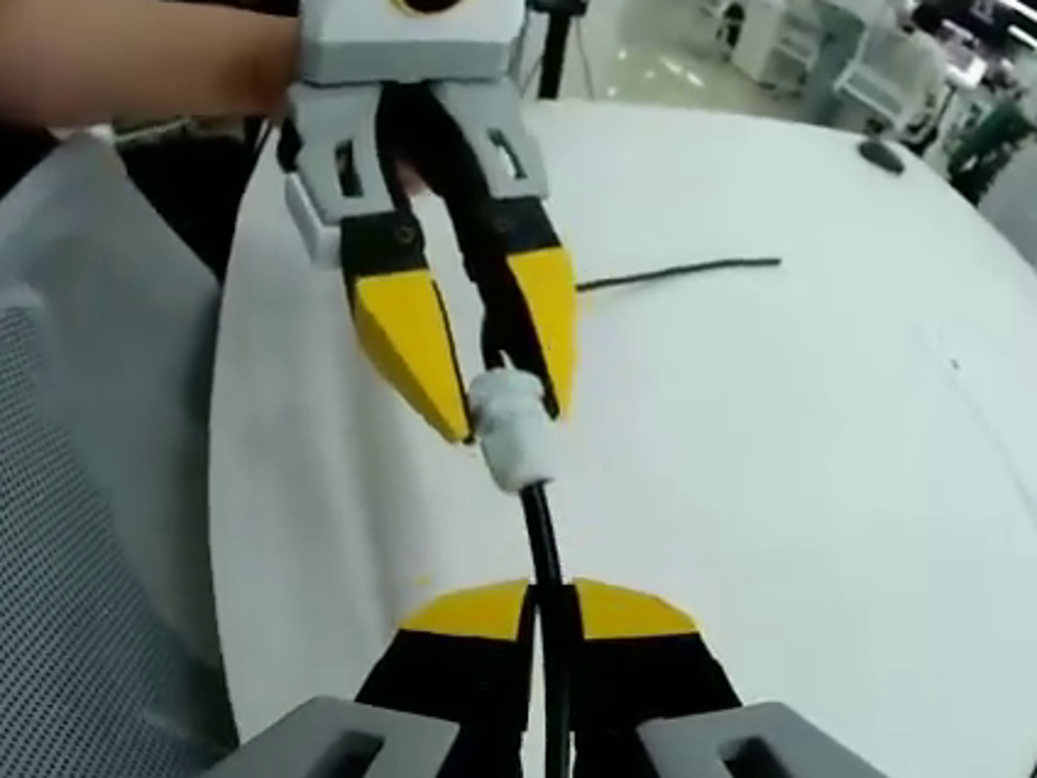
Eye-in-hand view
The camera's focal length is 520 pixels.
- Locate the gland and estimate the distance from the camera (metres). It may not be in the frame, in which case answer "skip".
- [517, 419], 0.129 m
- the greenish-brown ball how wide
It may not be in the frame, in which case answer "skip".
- skip
